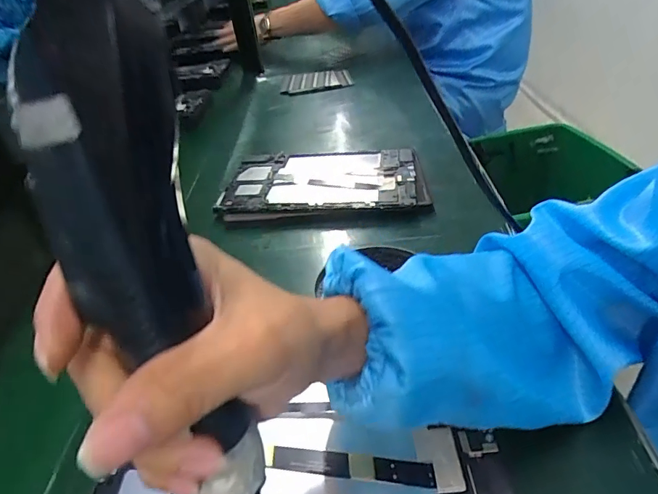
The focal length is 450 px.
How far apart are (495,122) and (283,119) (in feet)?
2.34

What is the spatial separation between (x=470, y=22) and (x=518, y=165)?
34.4 cm

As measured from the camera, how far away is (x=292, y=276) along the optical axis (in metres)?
0.47

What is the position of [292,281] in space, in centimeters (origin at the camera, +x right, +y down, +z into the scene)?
(-3.8, 3.5, 46.5)

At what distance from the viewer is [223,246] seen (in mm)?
504

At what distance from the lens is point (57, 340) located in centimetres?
13.5

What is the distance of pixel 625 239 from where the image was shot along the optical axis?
264 millimetres

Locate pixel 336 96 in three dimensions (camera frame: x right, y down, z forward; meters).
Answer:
(0.014, -0.284, 0.836)

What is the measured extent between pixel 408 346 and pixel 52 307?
5.39 inches

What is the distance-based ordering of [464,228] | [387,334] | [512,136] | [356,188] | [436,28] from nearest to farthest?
[387,334] → [464,228] → [356,188] → [512,136] → [436,28]

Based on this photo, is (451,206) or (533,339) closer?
(533,339)

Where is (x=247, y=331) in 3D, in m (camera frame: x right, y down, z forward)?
(-0.027, 0.028, 0.150)

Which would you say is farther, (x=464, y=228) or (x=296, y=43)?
(x=296, y=43)

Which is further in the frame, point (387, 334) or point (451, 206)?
point (451, 206)

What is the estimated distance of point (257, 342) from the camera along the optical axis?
0.15 m

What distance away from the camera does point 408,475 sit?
10.27 inches

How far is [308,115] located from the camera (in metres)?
0.76

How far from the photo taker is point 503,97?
1163mm

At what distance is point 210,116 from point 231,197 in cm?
34.7

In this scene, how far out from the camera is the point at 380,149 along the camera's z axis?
61.1cm

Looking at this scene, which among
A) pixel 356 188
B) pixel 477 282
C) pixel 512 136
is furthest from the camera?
pixel 512 136

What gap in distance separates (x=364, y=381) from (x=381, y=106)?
2.084ft

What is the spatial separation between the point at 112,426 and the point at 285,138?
0.61 meters
